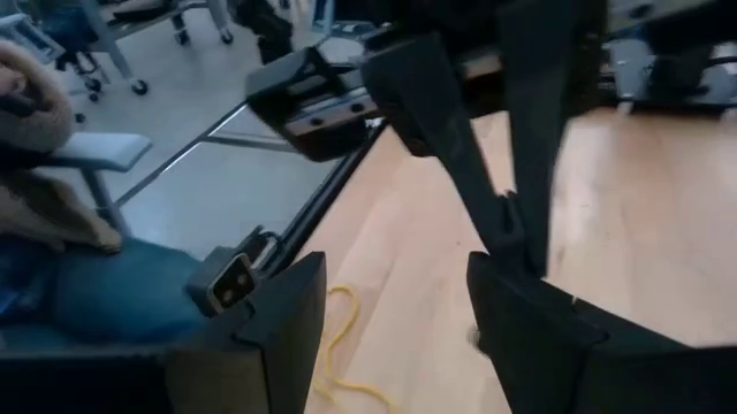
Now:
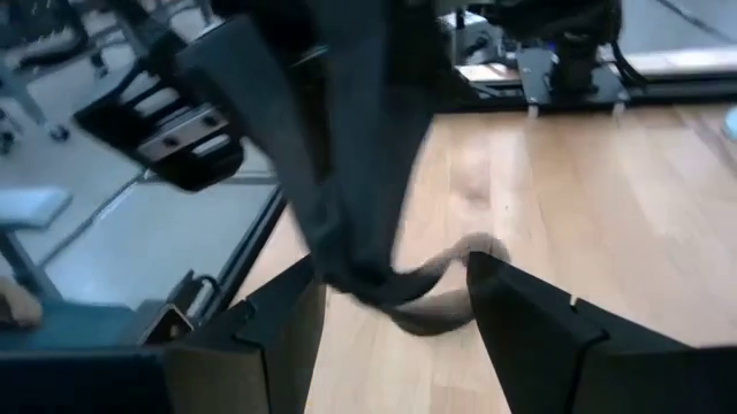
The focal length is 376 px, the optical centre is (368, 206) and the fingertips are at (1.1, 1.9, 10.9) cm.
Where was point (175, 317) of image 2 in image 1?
[242, 268]
